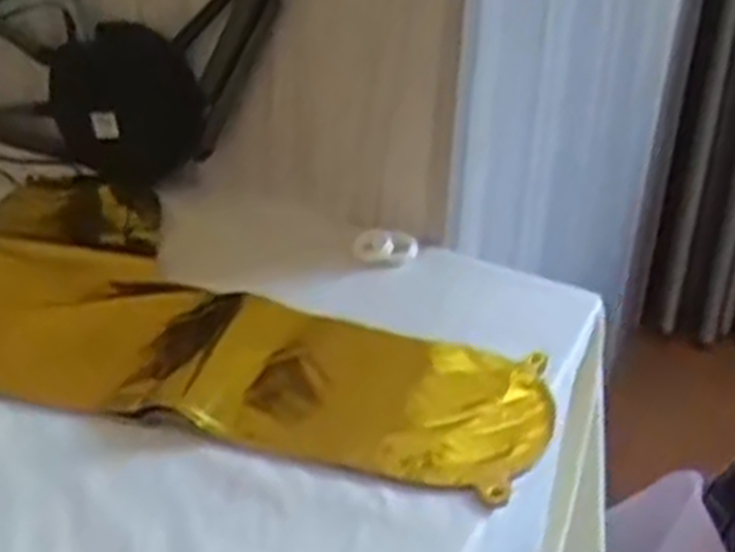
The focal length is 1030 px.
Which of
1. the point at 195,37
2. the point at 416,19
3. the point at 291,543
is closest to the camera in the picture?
the point at 291,543

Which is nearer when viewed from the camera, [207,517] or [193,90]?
[207,517]

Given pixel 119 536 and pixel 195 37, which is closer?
pixel 119 536

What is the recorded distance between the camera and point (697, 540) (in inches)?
44.33

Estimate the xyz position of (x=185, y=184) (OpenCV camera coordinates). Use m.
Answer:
(-0.131, -0.066, 0.744)

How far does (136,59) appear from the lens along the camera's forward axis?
2.371 feet

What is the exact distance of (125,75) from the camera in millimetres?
728

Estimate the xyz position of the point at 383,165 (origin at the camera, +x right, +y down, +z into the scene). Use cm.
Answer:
(1.1, -7.4, 68.7)

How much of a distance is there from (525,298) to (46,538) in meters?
0.338

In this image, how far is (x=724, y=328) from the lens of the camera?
2.053 meters

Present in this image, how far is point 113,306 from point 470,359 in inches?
8.34

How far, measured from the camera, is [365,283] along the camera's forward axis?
682 millimetres

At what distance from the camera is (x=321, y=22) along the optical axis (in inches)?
25.94

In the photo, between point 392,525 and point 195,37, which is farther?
point 195,37

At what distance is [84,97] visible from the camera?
0.741m

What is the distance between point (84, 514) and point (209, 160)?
325 millimetres

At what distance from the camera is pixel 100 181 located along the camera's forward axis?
0.767 meters

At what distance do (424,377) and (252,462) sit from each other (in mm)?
119

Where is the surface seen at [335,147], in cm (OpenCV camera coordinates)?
(-2.1, -8.7, 69.7)

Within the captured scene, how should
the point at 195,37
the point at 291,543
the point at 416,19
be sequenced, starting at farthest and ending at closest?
the point at 195,37, the point at 416,19, the point at 291,543

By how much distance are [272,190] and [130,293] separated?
0.148 meters

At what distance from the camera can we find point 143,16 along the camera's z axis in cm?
72.0

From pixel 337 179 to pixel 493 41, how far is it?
0.529 feet
